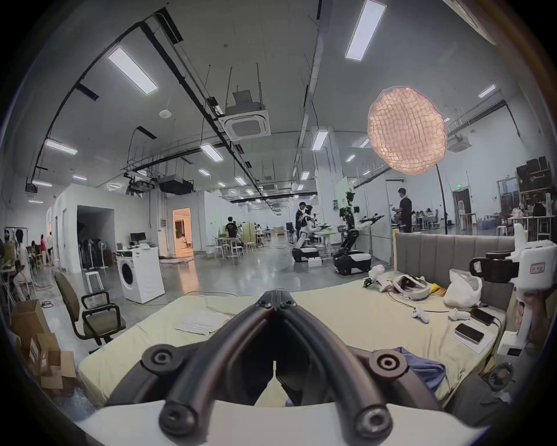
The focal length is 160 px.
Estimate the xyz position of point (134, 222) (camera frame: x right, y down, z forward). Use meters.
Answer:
(-6.486, -0.052, 5.547)

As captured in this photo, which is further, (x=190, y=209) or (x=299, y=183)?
(x=299, y=183)

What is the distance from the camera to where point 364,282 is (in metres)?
1.125

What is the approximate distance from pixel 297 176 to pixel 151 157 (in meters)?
7.642

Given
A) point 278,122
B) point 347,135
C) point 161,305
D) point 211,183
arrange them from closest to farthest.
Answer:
point 161,305, point 278,122, point 347,135, point 211,183

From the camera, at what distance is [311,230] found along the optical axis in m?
4.550

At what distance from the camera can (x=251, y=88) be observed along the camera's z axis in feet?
12.765

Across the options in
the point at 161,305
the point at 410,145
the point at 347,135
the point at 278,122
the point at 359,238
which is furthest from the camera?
the point at 347,135

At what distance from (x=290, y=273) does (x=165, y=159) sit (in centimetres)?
543.8

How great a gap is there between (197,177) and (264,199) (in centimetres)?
365.7

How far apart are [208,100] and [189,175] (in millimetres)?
4274

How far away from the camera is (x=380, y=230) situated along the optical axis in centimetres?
305.1

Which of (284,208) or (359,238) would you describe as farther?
(284,208)

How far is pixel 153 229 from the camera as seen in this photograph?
246.44 inches

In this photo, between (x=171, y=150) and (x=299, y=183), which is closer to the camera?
(x=171, y=150)

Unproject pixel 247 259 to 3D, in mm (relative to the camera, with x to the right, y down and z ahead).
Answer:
(-1056, 1231, 5472)

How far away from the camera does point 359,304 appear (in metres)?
0.859

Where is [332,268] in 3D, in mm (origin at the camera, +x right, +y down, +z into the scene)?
(1160, 976, 3386)

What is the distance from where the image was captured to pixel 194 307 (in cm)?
100.2

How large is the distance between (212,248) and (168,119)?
5.562 meters

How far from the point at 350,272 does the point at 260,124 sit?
3561mm

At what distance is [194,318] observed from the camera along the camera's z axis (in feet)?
2.570

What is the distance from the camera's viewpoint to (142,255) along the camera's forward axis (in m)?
1.955
